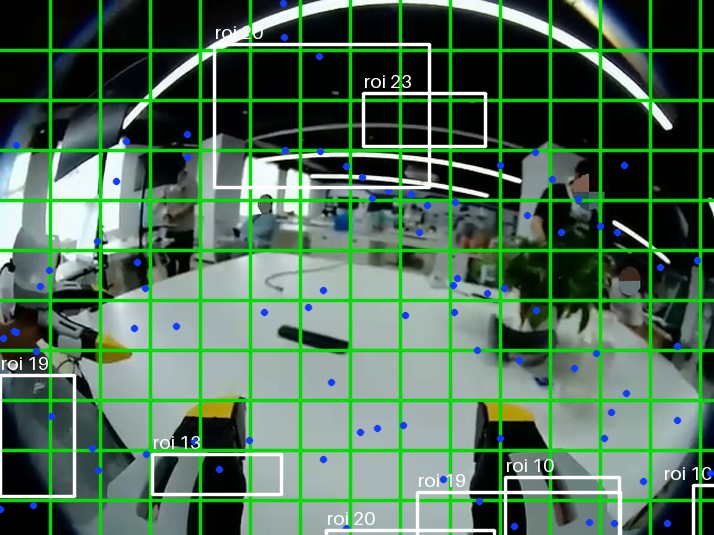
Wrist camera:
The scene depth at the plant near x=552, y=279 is 36 cm.
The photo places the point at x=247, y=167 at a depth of 409 cm.
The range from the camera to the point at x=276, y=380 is 33 cm.
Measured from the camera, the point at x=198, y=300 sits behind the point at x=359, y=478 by 37 cm.
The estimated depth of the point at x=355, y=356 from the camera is 43 cm.
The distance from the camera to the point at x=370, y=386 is 35 cm.
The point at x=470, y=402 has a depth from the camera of 31 cm.
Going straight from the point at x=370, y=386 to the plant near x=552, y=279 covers 41 cm.
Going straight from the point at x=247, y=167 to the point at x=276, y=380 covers 511 cm.
